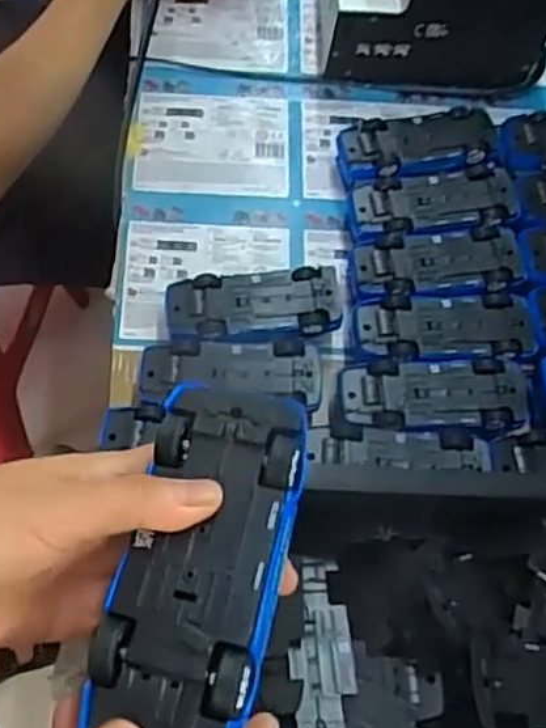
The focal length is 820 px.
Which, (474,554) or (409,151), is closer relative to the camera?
(474,554)

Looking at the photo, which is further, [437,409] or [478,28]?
[478,28]

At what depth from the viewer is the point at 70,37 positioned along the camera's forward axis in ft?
2.269

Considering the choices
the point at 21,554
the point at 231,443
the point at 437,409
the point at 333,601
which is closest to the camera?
the point at 21,554

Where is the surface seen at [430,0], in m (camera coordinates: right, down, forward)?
(0.132, -0.310, 0.723)

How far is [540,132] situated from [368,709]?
0.511m

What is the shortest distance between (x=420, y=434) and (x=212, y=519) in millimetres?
343

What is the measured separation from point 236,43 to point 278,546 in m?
0.642

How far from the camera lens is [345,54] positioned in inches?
30.24

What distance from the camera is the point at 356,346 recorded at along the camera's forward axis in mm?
629

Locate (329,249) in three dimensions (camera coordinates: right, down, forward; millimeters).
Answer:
(46, -97, 703)

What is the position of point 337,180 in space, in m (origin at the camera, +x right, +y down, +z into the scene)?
(0.055, -0.162, 0.735)

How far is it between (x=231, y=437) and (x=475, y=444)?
0.342 m

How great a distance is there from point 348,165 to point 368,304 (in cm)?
14.2

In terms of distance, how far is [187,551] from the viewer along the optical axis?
271mm

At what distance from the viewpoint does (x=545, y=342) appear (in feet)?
2.096

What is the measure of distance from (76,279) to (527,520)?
1.957ft

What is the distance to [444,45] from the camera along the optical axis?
0.765 meters

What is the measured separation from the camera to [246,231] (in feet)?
2.288

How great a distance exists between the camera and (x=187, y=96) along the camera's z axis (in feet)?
2.489

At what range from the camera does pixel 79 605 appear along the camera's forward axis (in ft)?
0.971

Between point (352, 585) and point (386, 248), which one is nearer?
point (352, 585)

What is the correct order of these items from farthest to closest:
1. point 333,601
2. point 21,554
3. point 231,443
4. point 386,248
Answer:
1. point 386,248
2. point 333,601
3. point 231,443
4. point 21,554
